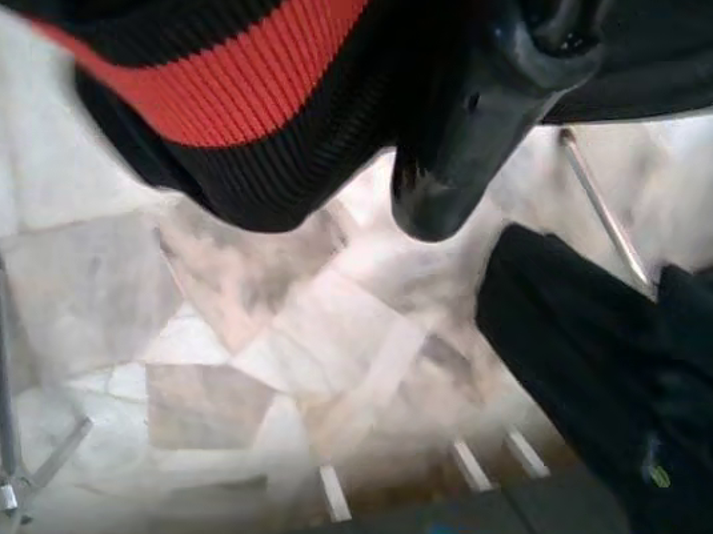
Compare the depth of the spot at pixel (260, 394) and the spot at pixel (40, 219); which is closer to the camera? The spot at pixel (40, 219) is in front.
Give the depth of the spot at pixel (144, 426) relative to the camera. I'd estimate 106.6 centimetres.
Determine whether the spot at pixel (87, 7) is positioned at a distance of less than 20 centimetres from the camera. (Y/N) Y.
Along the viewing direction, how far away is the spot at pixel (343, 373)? The spot at pixel (343, 373) sits about 118.7 centimetres away.
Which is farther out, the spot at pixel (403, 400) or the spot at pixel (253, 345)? The spot at pixel (403, 400) is the farther one.
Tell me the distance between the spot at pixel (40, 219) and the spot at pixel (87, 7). That's roughly 83.9 centimetres.
